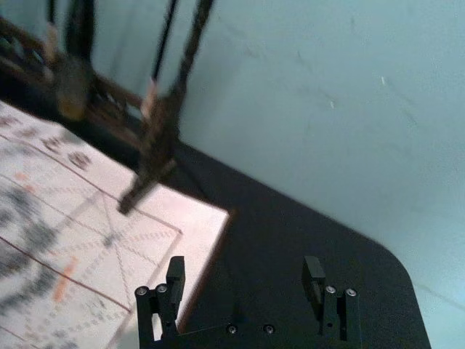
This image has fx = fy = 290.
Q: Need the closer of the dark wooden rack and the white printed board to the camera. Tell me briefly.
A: The white printed board is in front.
